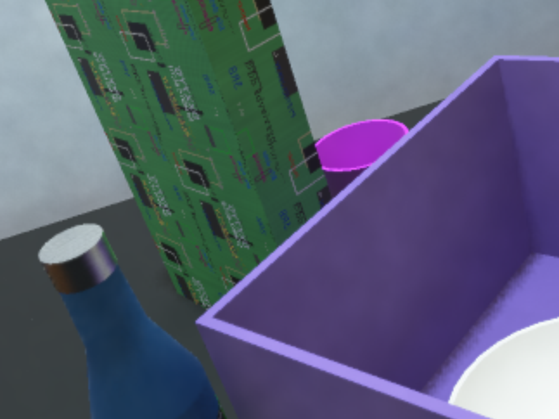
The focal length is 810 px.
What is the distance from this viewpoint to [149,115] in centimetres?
57.5

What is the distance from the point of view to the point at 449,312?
554mm

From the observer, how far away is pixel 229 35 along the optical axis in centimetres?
47.5

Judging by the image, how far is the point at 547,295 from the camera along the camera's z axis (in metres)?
0.584

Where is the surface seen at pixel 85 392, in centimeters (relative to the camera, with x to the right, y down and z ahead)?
(-15.5, 14.7, 65.9)

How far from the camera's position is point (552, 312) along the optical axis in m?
0.567

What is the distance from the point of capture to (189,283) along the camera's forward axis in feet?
2.302

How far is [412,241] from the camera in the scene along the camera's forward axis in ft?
1.670

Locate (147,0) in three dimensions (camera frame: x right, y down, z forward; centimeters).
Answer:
(-7.8, -12.5, 48.7)

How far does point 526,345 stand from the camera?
48.7 centimetres

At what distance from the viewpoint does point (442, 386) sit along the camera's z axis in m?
0.540
